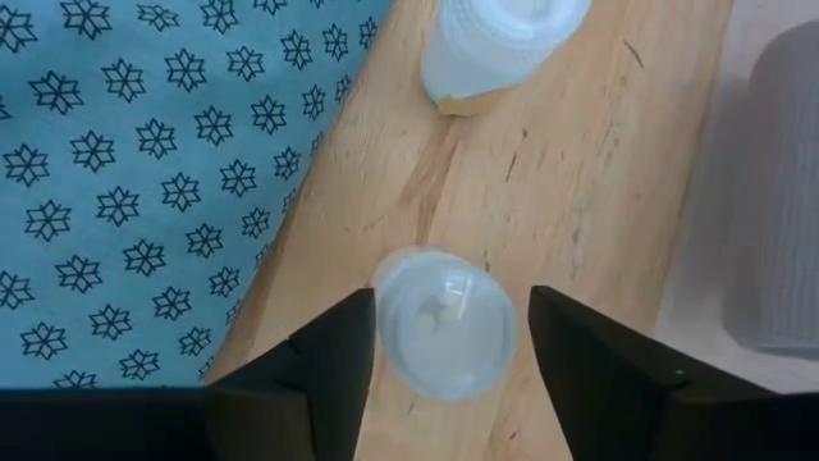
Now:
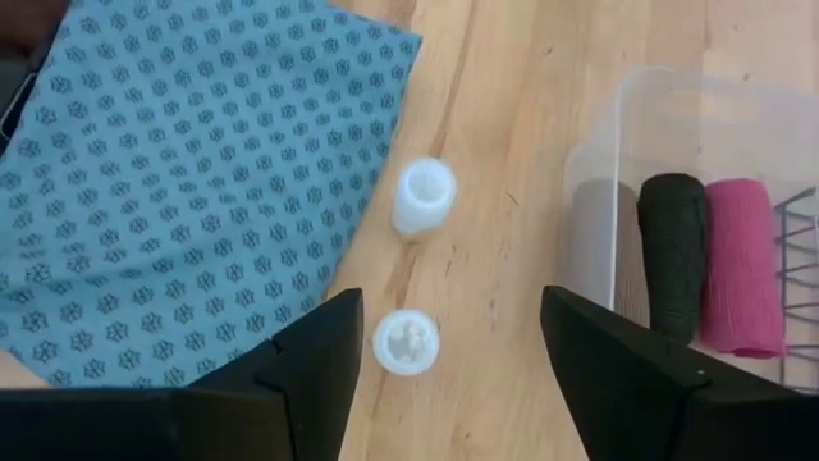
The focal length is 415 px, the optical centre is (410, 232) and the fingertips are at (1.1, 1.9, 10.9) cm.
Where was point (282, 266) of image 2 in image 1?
[199, 145]
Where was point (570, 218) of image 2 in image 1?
[733, 94]
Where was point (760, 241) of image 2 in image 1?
out of view
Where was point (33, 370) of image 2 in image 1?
out of view
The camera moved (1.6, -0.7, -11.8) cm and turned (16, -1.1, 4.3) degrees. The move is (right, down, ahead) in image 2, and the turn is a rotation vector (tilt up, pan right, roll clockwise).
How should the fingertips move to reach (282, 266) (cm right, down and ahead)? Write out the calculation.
In image 1: (199, 145)
Lens distortion: small
With the camera's turn undone = (199, 145) rotated by (-16, 1.1, -4.3) degrees = (210, 278)
Parallax in x = 210 - 282 = -72 px
Pixels from centre = 210 - 410 = -200 px
Depth = (focal length * move right - pixels from centre * move ahead) / parallax = (415 * 1.6 - (-200) * (-11.8)) / (-72) = (664 - 2360) / (-72) = -1696 / (-72) = 23.6 cm
Right of the camera = (x - centre x) * depth / focal length = (282 - 410) * 23.6 / 415 = -7.3 cm
Down from the camera = (y - centre y) * depth / focal length = (266 - 232) * 23.6 / 415 = 1.9 cm
Offset = (right, down, depth) - fingertips = (-7.3, 1.9, 23.6) - (1.1, 1.9, 10.9) = (-8.4, 0.0, 12.7) cm
Is that point where the fingertips would close? no
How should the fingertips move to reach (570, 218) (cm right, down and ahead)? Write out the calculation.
In image 1: (733, 94)
Lens distortion: small
With the camera's turn undone = (733, 94) rotated by (-16, 1.1, -4.3) degrees = (720, 191)
Parallax in x = 720 - 570 = 150 px
Pixels from centre = 720 - 410 = 310 px
Depth = (focal length * move right - pixels from centre * move ahead) / parallax = (415 * 1.6 - 310 * (-11.8)) / 150 = (664 - (-3658)) / 150 = 4322 / 150 = 28.8 cm
Right of the camera = (x - centre x) * depth / focal length = (570 - 410) * 28.8 / 415 = 11.1 cm
Down from the camera = (y - centre y) * depth / focal length = (218 - 232) * 28.8 / 415 = -1.0 cm
Offset = (right, down, depth) - fingertips = (11.1, -1.0, 28.8) - (1.1, 1.9, 10.9) = (10.0, -2.9, 17.9) cm
Is that point where the fingertips would close? no
